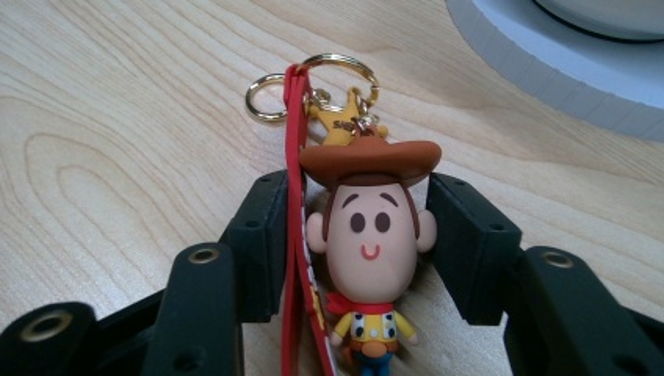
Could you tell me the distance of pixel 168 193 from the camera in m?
0.116

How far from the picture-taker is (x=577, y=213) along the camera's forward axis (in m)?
0.114

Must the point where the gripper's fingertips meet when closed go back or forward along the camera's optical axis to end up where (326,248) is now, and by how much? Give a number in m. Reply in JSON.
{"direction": "back", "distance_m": 0.029}

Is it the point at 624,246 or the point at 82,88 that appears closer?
the point at 624,246

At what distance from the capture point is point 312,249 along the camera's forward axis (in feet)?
0.281

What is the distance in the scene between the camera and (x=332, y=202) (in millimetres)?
83

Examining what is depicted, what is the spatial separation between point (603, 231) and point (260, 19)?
163mm

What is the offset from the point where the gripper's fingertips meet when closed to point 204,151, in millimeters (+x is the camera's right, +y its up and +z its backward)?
(-55, 20, -12)

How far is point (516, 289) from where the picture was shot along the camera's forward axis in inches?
2.66

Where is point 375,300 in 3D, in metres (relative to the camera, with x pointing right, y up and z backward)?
(0.010, -0.025, -0.076)

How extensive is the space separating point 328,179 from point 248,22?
113 mm

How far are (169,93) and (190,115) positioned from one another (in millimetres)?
15

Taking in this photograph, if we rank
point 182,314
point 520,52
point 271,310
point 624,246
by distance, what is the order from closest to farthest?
point 182,314 < point 271,310 < point 624,246 < point 520,52

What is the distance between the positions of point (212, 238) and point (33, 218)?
0.060 metres

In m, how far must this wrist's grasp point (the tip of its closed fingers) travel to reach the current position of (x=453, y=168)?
0.039

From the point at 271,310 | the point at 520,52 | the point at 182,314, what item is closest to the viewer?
the point at 182,314

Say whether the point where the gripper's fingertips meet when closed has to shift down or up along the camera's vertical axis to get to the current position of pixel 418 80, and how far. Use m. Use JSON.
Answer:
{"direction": "up", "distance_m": 0.051}

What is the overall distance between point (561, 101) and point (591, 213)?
0.154 feet

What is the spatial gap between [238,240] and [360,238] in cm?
2.7

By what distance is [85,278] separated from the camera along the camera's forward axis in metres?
0.102

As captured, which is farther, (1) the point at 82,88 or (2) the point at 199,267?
(1) the point at 82,88

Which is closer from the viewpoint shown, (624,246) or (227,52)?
(624,246)

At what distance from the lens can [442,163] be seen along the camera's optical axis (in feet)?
0.405

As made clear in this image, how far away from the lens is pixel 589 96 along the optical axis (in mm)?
126

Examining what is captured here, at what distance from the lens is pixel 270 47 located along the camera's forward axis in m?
0.151

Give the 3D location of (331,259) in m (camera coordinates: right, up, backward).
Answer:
(0.000, -0.017, -0.080)

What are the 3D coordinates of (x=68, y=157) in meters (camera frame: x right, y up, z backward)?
(-0.095, 0.011, -0.122)
